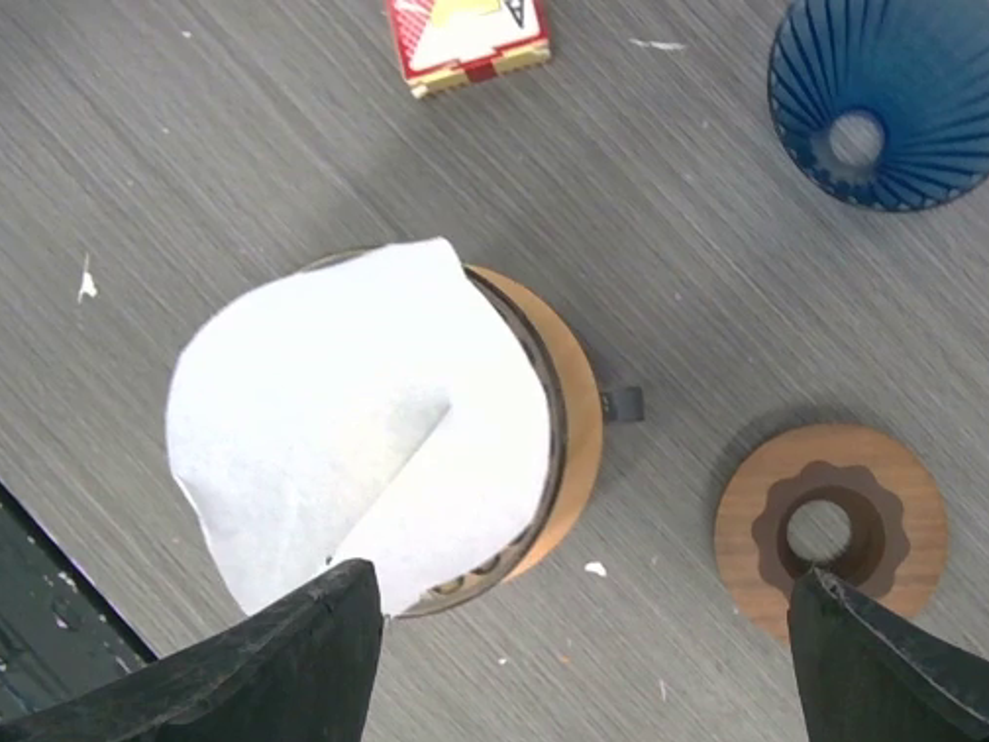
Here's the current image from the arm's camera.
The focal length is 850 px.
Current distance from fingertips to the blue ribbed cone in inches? About 11.5 in.
